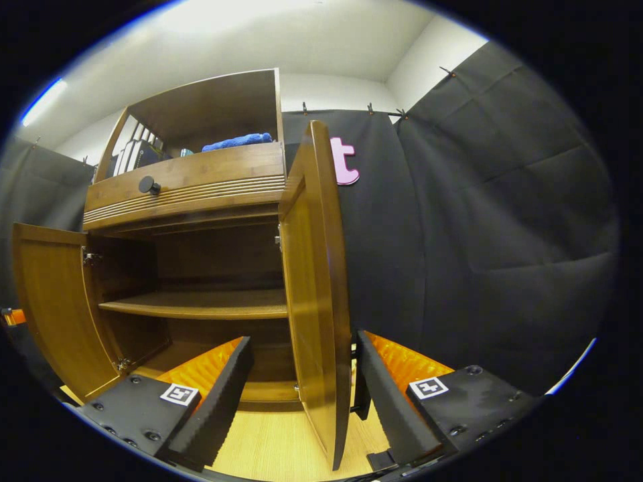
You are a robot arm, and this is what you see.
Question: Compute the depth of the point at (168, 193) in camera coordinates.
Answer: Its depth is about 311 millimetres.

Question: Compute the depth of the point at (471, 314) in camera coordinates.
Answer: Its depth is about 692 millimetres.

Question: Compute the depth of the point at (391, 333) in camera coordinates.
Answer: Its depth is about 866 millimetres.

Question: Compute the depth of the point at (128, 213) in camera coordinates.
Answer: Its depth is about 294 millimetres.

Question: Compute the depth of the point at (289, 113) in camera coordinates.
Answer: Its depth is about 942 millimetres.

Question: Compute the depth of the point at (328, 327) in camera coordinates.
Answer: Its depth is about 118 millimetres.

